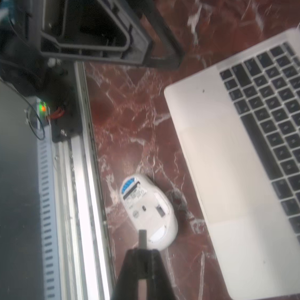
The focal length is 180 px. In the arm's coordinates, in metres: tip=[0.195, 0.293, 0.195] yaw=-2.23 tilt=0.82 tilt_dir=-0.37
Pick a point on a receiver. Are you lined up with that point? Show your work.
Receiver: at (142, 237)
Spot straight below the gripper: (175, 235)
Error right in the picture ≈ -0.001 m
Error up in the picture ≈ 0.009 m
Picture right, in the arm's axes = (cos(yaw), sin(yaw)) = (cos(-2.23), sin(-2.23)) = (-0.612, -0.790)
Picture up, in the arm's axes = (-sin(yaw), cos(yaw)) = (0.790, -0.612)
Move = error right · picture right + error up · picture up = -0.001 · (-0.612, -0.790) + 0.009 · (0.790, -0.612) = (0.008, -0.005) m
New position = tip + move = (0.195, 0.293) + (0.008, -0.005) = (0.203, 0.288) m
Length of the move = √(0.008² + (-0.005)²) = 0.009 m
Lined up (within 0.02 m)? 0.009 < 0.02, so yes
